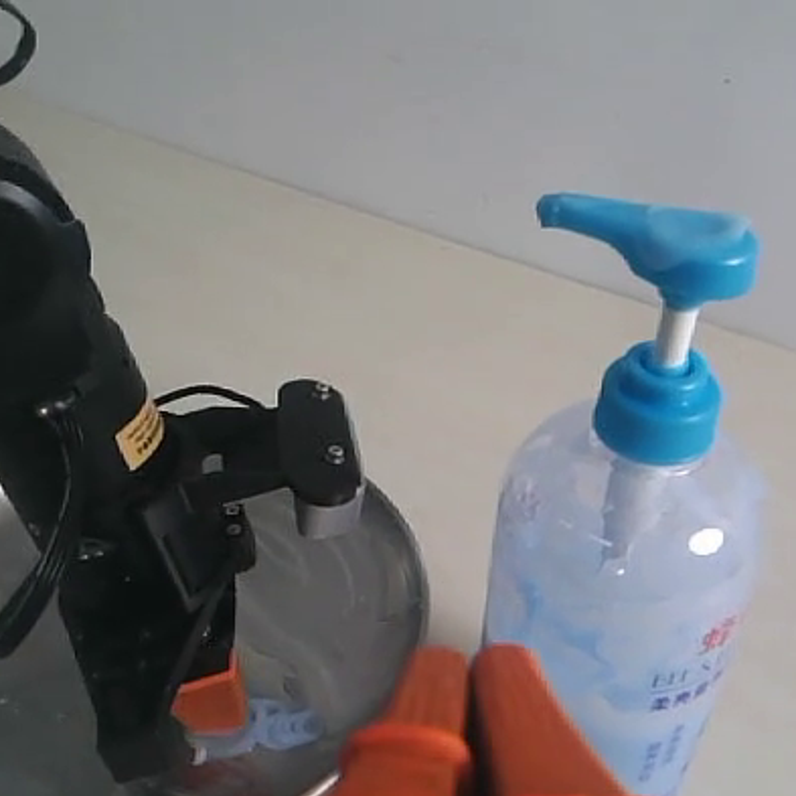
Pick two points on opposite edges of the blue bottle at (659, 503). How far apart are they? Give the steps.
Actual size ≈ 8.1 cm
Opposite edges: (504, 483), (761, 517)
Size in the image = √((761 − 504)² + (517 − 483)²) = 259 px
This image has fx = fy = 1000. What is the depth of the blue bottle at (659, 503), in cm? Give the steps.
Depth = focal length × actual size ÷ size in the image = 1000 × 8.1 ÷ 259 = 31.3 cm
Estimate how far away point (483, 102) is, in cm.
69.6
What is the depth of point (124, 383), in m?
0.331
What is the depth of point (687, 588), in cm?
29.7
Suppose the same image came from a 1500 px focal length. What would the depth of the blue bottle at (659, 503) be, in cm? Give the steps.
Depth = focal length × actual size ÷ size in the image = 1500 × 8.1 ÷ 259 = 46.9 cm
